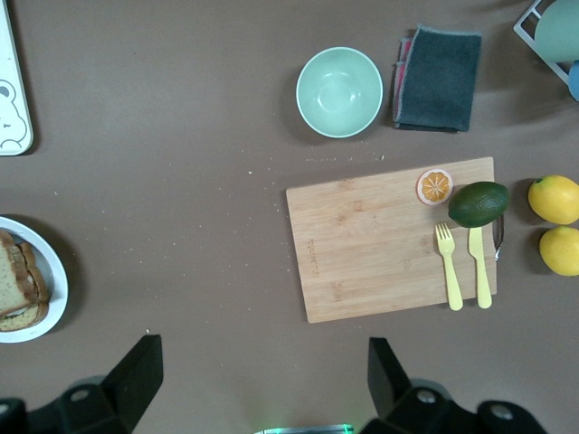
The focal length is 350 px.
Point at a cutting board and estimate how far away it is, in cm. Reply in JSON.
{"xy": [371, 259], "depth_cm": 57.8}
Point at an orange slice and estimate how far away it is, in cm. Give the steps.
Pixel: (435, 184)
Edges: (417, 186), (452, 186)
Apparent size = 452 - 417 = 35 px
Actual size ~ 5.5 cm
Distance from the camera = focal length * actual size / apparent size = 350 * 5.5 / 35 = 55.0 cm
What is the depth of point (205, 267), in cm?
59.5
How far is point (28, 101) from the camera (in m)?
0.533
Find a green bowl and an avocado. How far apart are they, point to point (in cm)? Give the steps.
Green bowl: at (338, 92), depth ~ 52.1 cm
Avocado: at (479, 202), depth ~ 49.7 cm
Difference across the image ~ 25.9 cm
Depth difference = 52.1 - 49.7 = 2.4 cm
Distance = sqrt(difference across the image**2 + depth difference**2) = sqrt(25.9**2 + 2.4**2) = 26.0 cm
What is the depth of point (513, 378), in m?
0.649
